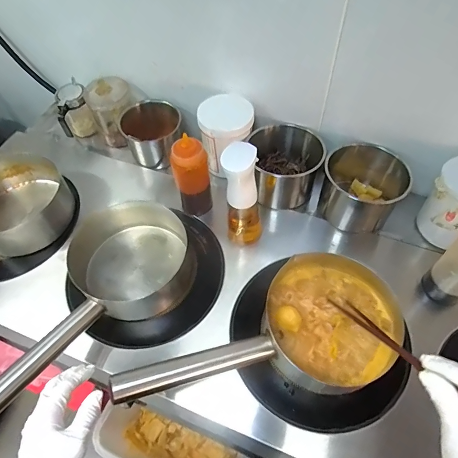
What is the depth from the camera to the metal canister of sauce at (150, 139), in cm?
83.6
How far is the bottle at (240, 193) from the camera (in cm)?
64.3
